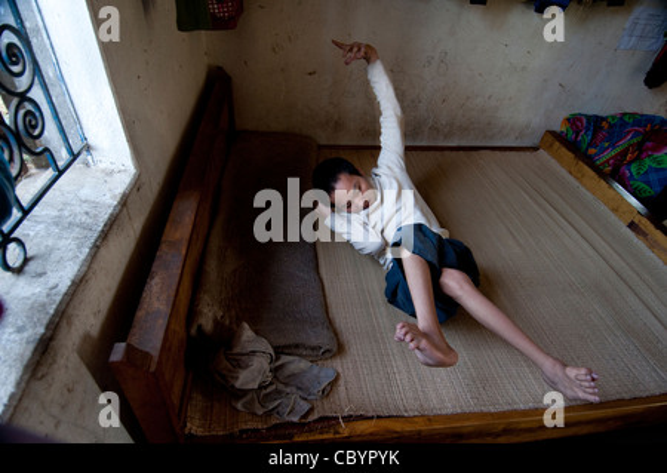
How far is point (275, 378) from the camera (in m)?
1.048
